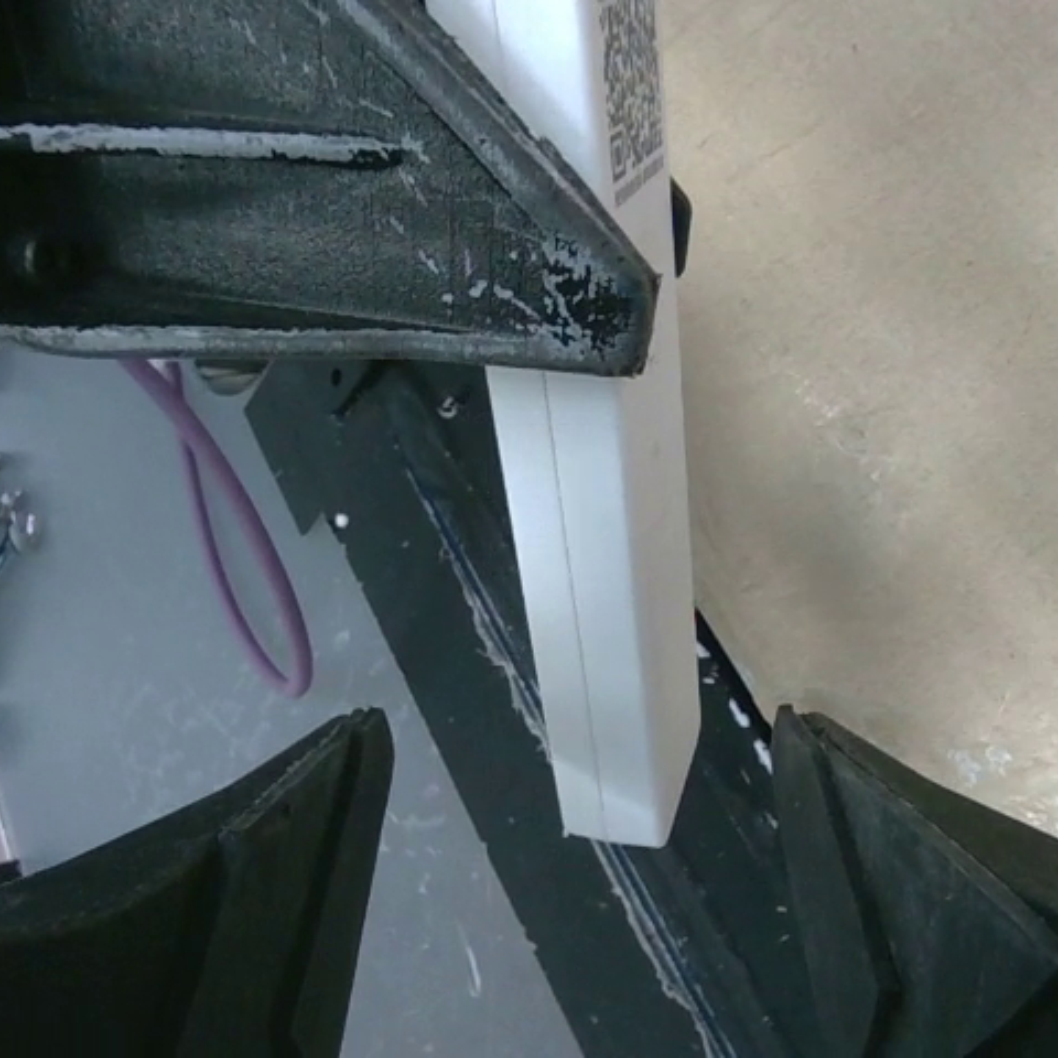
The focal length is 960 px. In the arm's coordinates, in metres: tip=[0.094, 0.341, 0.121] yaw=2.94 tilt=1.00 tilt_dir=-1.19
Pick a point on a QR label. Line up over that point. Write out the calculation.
QR label: at (635, 131)
Spot straight below the gripper: (616, 703)
Offset right in the picture: about 0.023 m
Offset up in the picture: about 0.079 m
Picture right, in the arm's axes = (cos(yaw), sin(yaw)) = (cos(2.94), sin(2.94)) = (-0.980, 0.200)
Picture up, in the arm's axes = (-sin(yaw), cos(yaw)) = (-0.200, -0.980)
Move = offset right * picture right + offset up * picture up = 0.023 * (-0.980, 0.200) + 0.079 * (-0.200, -0.980) = (-0.038, -0.073) m
Target = tip + move = (0.094, 0.341) + (-0.038, -0.073) = (0.056, 0.268) m
Distance to move = sqrt((-0.038)^2 + (-0.073)^2) = 0.082 m
Lined up before the move (within 0.02 m)? 0.082 >= 0.02, so no
